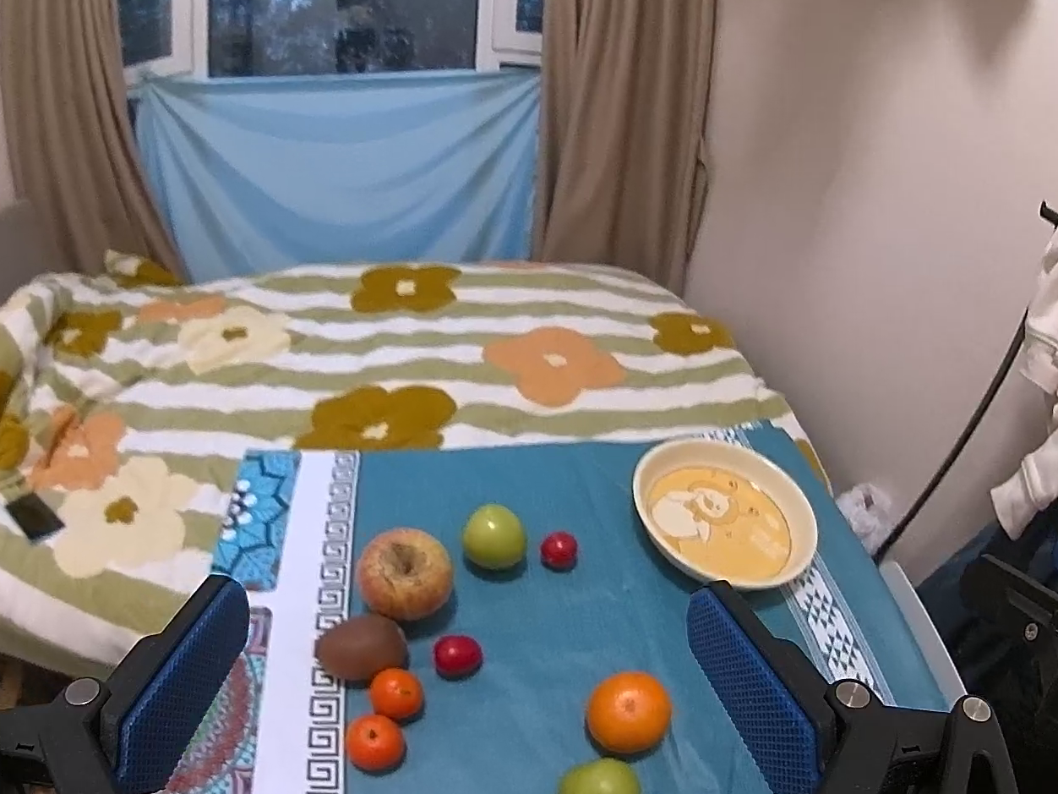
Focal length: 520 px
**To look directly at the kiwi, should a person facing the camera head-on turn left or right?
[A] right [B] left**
[A]

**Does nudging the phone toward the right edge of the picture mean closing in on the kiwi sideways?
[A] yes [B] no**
[A]

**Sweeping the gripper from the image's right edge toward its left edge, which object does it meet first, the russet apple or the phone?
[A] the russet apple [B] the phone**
[A]

